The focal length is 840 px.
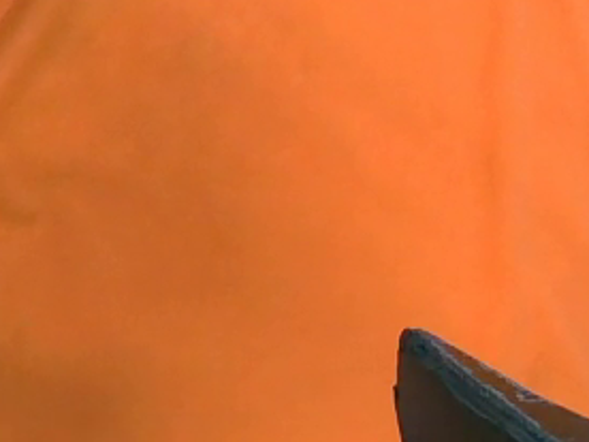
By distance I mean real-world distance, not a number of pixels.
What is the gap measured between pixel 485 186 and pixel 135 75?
172 millimetres

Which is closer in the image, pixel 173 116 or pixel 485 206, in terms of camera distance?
pixel 173 116

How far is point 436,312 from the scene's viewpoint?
370mm

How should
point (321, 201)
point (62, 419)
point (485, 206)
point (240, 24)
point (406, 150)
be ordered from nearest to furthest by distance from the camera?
point (62, 419) < point (240, 24) < point (321, 201) < point (406, 150) < point (485, 206)

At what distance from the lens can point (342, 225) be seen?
0.340 metres

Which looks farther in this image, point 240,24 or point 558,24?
point 558,24

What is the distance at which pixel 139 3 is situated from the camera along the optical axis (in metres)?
0.285

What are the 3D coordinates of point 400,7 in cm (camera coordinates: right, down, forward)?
(4.2, -8.7, 35.0)

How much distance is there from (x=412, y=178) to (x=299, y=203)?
5.8cm

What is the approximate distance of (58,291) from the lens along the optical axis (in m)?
0.275

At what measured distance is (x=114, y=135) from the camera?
283 mm

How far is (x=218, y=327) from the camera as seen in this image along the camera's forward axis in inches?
12.21

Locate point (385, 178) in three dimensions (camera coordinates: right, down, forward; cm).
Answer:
(3.6, -1.7, 35.1)

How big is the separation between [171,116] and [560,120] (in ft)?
0.657

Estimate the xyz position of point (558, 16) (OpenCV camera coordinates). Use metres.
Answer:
(0.119, -0.093, 0.402)

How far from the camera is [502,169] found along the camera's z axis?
0.387 m

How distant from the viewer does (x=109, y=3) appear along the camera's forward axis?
10.94 inches

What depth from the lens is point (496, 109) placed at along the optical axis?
1.258 feet

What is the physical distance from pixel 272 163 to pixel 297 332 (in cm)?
6.7

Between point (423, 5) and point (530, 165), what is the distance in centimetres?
9.3

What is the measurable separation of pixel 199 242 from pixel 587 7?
230 millimetres

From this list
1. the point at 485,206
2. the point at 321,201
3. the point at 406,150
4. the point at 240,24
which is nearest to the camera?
the point at 240,24

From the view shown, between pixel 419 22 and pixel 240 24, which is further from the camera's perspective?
pixel 419 22
